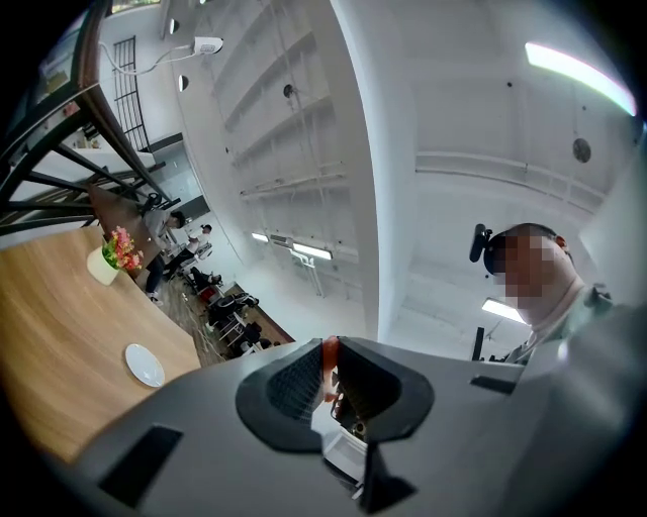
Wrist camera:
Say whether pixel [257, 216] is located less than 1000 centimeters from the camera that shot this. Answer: Yes
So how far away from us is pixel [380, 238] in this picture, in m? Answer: Looks like 1.202 meters.
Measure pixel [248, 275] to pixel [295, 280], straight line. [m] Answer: approx 2.370 meters
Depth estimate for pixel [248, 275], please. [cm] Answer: Roughly 588.8 centimeters from the viewpoint.
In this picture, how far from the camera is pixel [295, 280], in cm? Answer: Somewhere near 499.1 centimeters.
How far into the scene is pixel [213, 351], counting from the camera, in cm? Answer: Close to 241.7 centimeters.
